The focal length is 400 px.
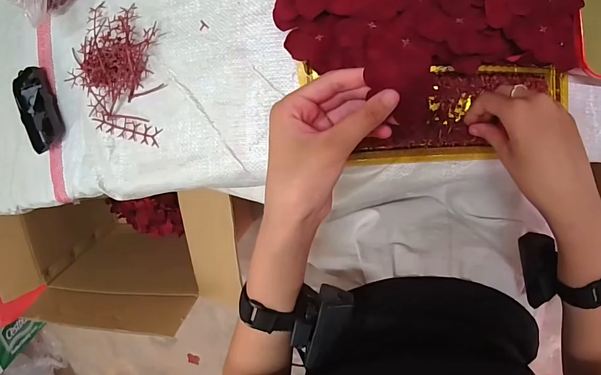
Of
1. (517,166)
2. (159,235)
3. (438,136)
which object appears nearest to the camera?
(517,166)

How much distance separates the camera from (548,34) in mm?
254

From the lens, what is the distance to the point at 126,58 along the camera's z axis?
0.386 metres

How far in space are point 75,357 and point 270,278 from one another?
1726 mm

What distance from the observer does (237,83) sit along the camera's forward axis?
1.252 ft

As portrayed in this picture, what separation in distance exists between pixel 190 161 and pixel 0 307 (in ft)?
2.608

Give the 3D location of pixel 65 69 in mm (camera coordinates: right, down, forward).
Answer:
(-287, -155, 404)

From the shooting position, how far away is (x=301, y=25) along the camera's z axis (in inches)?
11.84

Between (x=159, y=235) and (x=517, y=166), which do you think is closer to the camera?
(x=517, y=166)

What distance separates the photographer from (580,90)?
314mm

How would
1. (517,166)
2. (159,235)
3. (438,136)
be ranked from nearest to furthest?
(517,166) → (438,136) → (159,235)

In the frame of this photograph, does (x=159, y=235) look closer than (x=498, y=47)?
No

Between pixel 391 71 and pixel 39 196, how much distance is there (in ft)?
1.568

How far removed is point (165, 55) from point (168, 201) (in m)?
0.661

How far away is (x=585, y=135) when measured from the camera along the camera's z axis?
0.320 meters

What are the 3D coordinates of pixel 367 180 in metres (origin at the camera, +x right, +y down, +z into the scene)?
(0.065, -0.007, 0.384)

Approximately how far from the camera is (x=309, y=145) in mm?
264

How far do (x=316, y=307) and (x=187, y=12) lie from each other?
1.031ft

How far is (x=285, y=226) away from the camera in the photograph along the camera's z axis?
265 mm

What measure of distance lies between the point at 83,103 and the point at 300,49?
0.276 meters

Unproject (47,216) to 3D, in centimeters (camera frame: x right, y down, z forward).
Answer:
(-70.2, 4.5, 92.4)

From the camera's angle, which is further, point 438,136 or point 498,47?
point 438,136

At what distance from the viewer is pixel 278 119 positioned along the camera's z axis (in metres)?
0.278
